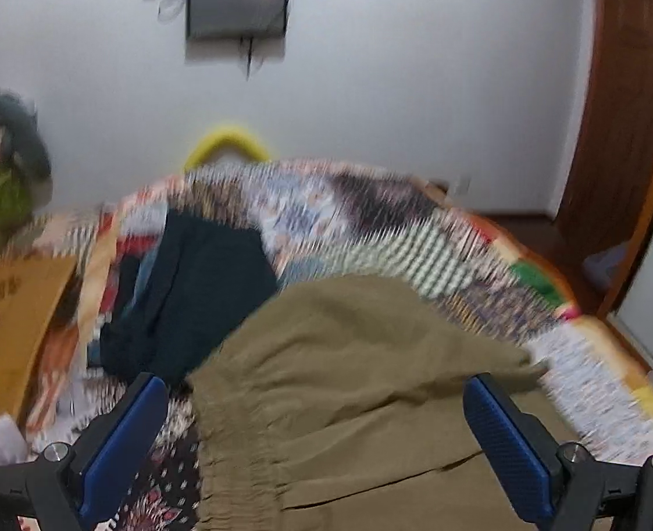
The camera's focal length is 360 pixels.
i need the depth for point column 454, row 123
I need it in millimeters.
1697 millimeters
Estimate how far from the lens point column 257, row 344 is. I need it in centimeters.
38.1 centimeters
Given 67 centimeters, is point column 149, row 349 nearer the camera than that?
Yes
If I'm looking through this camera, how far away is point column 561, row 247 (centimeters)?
191.0 centimeters
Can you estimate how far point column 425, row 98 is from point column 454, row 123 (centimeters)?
22.7 centimeters
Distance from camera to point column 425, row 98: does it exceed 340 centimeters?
No
